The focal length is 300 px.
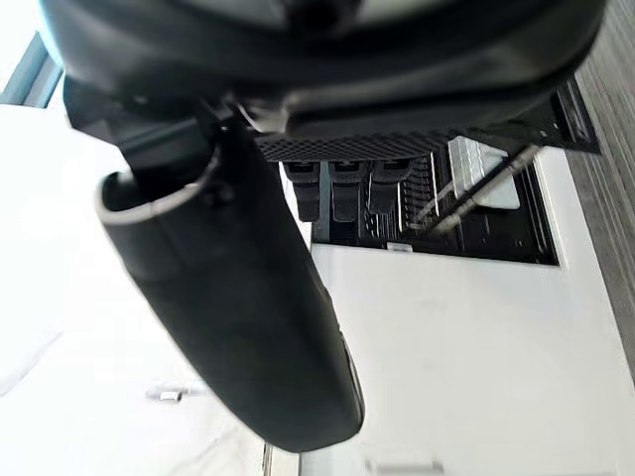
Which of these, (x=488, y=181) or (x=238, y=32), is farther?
(x=488, y=181)

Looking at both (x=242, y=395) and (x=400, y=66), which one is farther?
(x=242, y=395)

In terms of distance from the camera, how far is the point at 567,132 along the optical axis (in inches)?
15.74

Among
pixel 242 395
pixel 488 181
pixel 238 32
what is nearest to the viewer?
pixel 238 32

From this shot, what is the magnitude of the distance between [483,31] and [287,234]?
44mm

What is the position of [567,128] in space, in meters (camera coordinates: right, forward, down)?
(0.331, 0.402, -0.153)

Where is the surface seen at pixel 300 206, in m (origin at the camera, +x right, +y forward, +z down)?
(-0.012, 0.161, -0.019)

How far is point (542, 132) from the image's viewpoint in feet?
1.28

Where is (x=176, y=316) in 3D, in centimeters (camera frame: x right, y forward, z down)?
(-2.6, 5.4, 1.4)

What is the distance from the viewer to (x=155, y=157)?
0.05 meters

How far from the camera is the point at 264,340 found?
0.06m

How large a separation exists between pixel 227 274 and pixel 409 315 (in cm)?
64.0

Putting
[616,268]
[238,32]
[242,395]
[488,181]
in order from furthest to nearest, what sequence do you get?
[616,268] > [488,181] > [242,395] > [238,32]

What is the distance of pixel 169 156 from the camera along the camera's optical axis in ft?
0.17

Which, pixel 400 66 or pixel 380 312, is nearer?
pixel 400 66

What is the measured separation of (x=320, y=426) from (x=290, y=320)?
0.04 m

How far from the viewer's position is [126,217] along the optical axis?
0.05 meters

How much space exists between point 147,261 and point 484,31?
0.198 feet

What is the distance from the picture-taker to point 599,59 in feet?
2.78

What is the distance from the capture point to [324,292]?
0.08 m

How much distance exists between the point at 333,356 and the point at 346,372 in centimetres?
1.1

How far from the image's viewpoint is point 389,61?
4.4cm
